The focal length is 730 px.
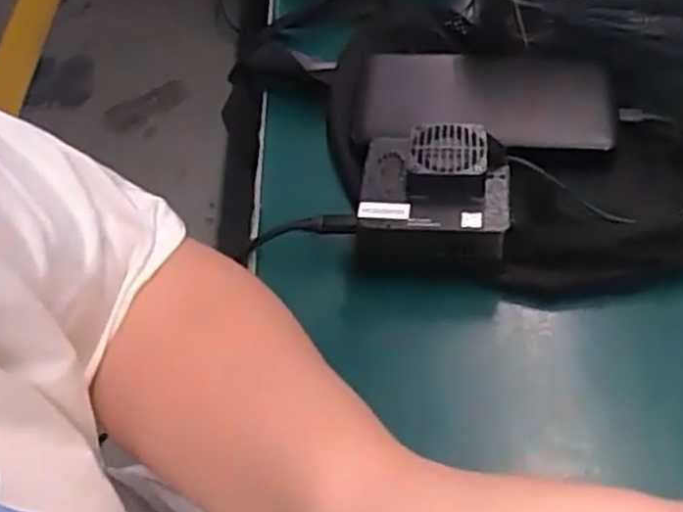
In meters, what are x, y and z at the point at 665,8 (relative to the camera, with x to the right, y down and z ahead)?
(0.197, -0.151, 0.412)

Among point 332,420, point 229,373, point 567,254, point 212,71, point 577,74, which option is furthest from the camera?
point 212,71

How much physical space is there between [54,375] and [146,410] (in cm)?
4.9

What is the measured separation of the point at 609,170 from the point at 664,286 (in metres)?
0.076

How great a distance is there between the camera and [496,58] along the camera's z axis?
44.3 cm

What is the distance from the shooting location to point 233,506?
0.888 feet

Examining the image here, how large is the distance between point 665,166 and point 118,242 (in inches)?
11.44

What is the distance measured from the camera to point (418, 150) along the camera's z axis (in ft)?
1.236

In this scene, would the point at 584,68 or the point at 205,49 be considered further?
the point at 205,49

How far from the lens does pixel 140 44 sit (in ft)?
5.841

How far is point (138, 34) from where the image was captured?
5.851 ft

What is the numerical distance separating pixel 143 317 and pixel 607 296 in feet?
0.736

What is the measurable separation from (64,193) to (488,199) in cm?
19.3

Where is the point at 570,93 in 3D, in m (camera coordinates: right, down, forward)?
(0.138, -0.098, 0.420)

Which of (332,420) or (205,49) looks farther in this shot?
(205,49)

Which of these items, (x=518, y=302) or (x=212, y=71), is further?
(x=212, y=71)

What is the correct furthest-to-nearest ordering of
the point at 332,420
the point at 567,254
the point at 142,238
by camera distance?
the point at 567,254 > the point at 142,238 > the point at 332,420

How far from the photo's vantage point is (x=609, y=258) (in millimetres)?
362

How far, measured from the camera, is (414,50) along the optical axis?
451mm

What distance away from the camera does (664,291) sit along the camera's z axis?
0.372 metres

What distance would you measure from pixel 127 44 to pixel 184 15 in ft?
0.621

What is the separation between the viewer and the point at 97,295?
1.025 ft

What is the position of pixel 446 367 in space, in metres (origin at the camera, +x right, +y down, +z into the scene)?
(0.056, 0.056, 0.382)
